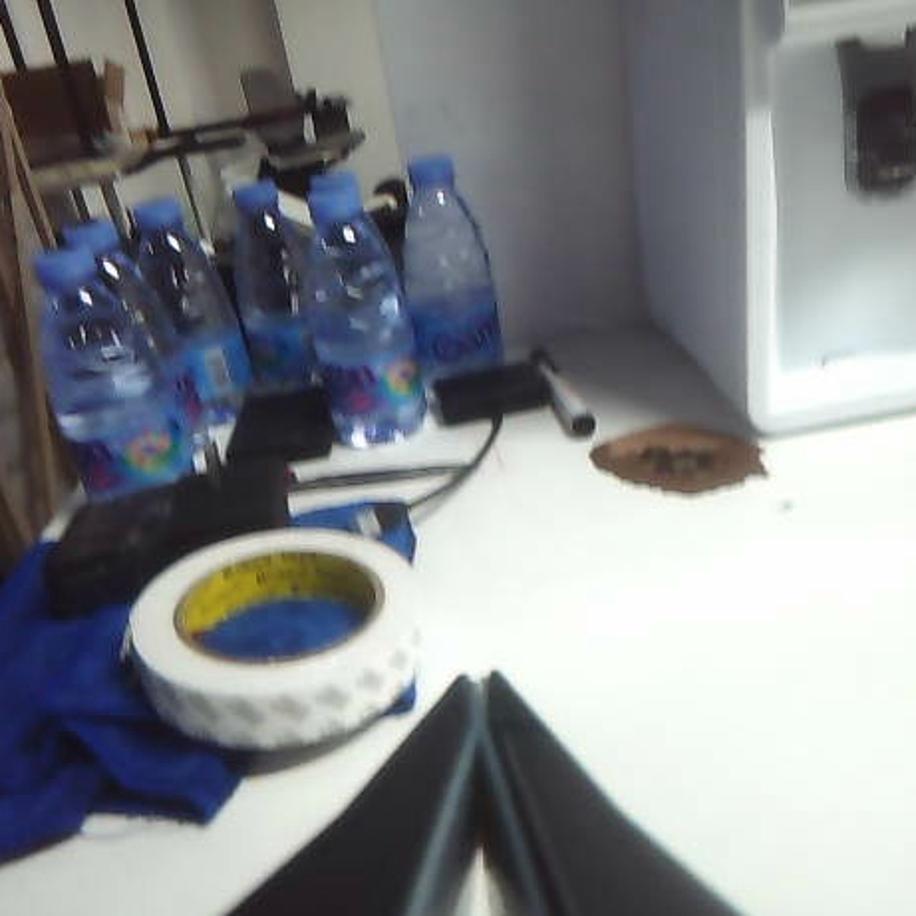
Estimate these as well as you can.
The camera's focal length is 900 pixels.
Prompt: gripper aperture needed for the tape roll at pixel x=285, y=696? Roughly is fine.
Response: 4 inches

Prompt: Please tell me the depth of the bottle at pixel x=112, y=398 as seen from the camera. Roughly is fine.
Response: 21 inches

Prompt: Distance from camera: which is greater, the tape roll at pixel x=285, y=696 or the marker at pixel x=571, y=412?
Response: the marker

Prompt: The blue cloth at pixel x=36, y=736 is how far from the camera? Roughly is fine.
Response: 15 inches

